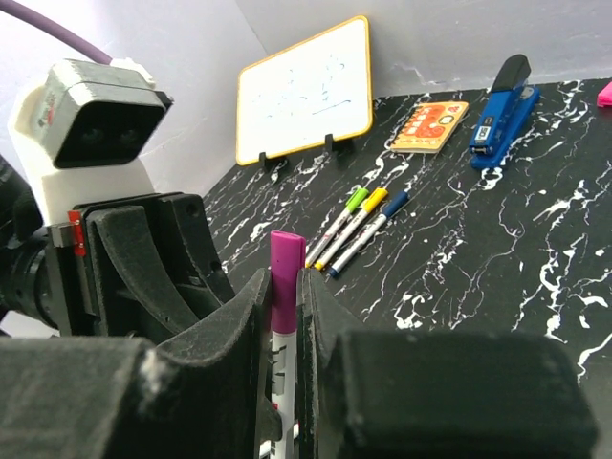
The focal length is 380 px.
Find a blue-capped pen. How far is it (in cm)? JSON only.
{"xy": [400, 200], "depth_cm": 47.1}
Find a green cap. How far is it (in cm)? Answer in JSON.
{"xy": [360, 193], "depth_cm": 51.9}
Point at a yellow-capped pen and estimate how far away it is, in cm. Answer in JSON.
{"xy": [379, 195], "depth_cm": 49.6}
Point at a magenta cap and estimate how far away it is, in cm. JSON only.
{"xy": [288, 248], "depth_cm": 14.1}
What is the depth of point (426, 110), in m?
0.573
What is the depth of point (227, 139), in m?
0.854
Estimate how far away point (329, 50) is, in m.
0.659
